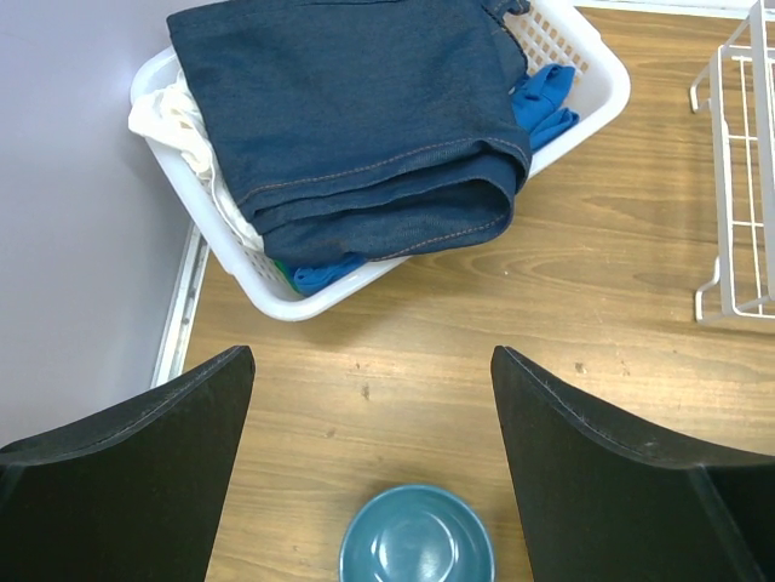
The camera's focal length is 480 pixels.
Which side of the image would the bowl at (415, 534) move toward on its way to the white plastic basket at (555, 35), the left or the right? Right.
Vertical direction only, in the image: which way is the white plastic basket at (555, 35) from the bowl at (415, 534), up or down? Up.
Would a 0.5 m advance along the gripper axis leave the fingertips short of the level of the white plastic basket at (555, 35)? No.
